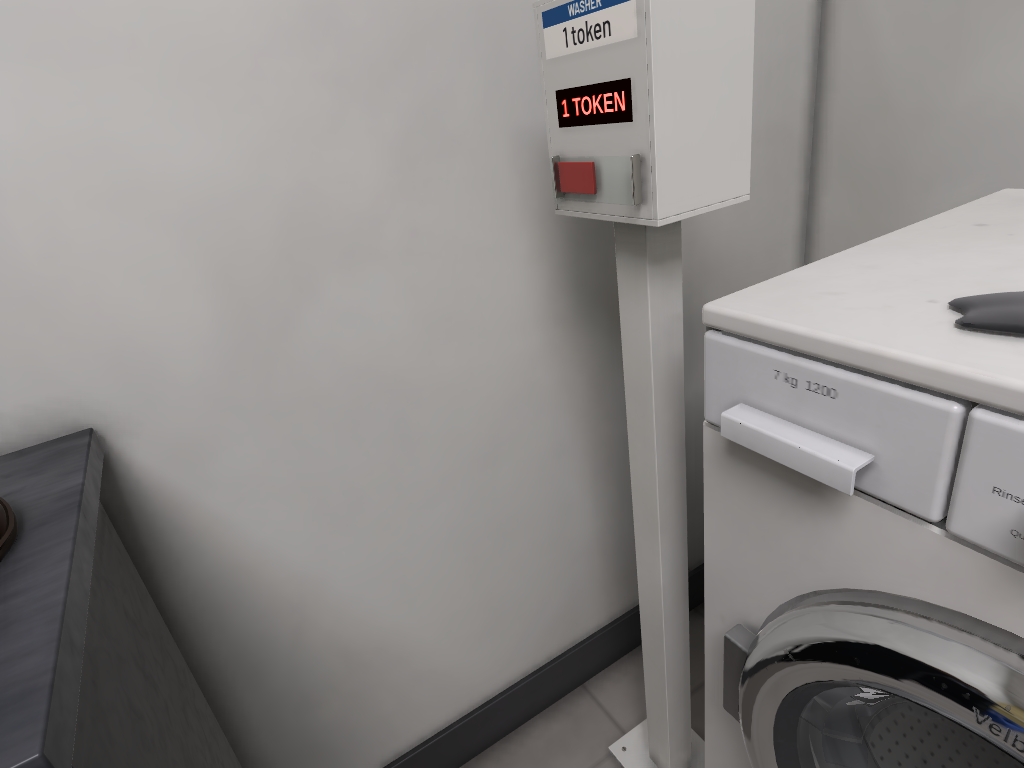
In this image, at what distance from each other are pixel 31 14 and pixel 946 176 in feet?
3.688

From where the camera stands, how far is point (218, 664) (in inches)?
30.02

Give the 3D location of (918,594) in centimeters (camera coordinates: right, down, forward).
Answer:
(30.7, 15.9, 44.9)

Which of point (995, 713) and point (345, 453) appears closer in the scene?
point (995, 713)

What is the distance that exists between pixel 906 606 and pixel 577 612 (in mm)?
706

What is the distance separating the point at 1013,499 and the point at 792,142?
0.834 metres

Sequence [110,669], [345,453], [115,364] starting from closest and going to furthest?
[110,669], [115,364], [345,453]

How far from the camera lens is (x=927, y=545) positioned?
0.429 meters

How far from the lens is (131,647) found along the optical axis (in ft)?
1.749

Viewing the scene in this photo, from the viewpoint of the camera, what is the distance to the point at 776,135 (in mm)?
996

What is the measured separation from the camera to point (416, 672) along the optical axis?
3.091 feet

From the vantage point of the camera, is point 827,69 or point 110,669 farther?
point 827,69

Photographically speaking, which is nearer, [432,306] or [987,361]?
[987,361]

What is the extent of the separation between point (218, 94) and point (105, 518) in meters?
0.442

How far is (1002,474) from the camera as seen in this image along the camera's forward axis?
1.203 ft

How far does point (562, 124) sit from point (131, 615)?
0.636m

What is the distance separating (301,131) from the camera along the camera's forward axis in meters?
0.627

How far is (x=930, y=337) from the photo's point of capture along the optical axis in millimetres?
413

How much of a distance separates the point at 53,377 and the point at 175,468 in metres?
0.149

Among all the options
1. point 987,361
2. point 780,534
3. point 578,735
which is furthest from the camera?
point 578,735

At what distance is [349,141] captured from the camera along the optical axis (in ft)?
2.148

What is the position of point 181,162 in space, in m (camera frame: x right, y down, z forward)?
(-0.324, -0.217, 0.582)

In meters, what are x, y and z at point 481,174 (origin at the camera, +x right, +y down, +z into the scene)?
(-0.038, -0.263, 0.746)
